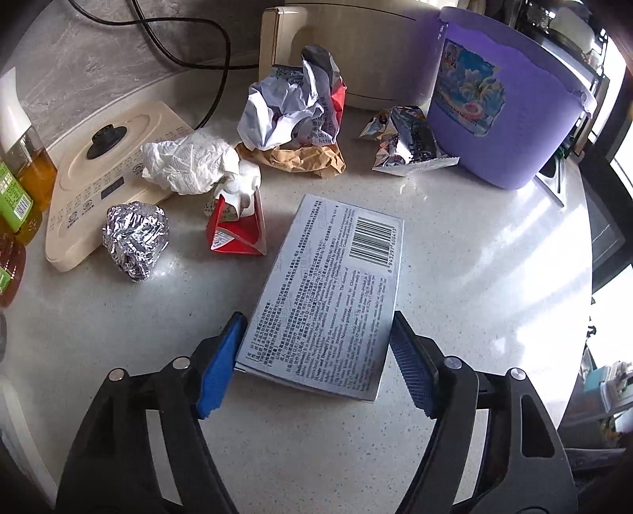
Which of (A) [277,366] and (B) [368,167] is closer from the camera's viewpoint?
(A) [277,366]

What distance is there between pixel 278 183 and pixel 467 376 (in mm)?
172

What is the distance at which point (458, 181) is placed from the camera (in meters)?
0.20

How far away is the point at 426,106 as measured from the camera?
28.5 centimetres

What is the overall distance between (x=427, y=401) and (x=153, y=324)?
144 mm

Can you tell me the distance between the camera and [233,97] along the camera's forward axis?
273mm

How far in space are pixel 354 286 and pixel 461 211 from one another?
0.14 m

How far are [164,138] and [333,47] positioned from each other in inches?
7.75

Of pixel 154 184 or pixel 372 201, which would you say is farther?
pixel 372 201

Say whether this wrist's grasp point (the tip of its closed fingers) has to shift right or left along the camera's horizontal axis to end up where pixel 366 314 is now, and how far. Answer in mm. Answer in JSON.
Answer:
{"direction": "right", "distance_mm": 23}

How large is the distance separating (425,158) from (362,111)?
0.13 meters

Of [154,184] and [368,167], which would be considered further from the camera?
[368,167]

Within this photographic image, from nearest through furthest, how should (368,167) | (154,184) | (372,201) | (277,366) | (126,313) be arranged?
(277,366)
(126,313)
(154,184)
(372,201)
(368,167)

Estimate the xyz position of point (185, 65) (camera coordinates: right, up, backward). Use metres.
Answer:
(-0.183, 0.265, -0.228)

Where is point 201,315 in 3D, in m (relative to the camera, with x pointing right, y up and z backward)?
(-0.064, -0.035, -0.123)

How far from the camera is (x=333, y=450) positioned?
91mm

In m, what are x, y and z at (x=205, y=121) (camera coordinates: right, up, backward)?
(-0.117, 0.140, -0.213)

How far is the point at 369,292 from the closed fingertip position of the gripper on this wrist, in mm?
36

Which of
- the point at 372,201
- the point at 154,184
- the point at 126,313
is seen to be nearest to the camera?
the point at 126,313

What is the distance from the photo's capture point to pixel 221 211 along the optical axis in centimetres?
12.5

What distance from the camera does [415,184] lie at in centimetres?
19.4

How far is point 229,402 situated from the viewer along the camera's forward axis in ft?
0.33

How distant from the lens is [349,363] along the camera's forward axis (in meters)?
0.09

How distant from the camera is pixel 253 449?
0.289ft

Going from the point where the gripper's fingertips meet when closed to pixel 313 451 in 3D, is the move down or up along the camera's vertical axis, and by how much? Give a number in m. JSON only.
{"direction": "down", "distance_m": 0.062}

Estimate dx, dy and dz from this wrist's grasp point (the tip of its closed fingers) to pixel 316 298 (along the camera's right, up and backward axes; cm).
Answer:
(0.0, 1.5, 2.2)

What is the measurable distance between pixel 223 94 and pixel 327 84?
0.25m
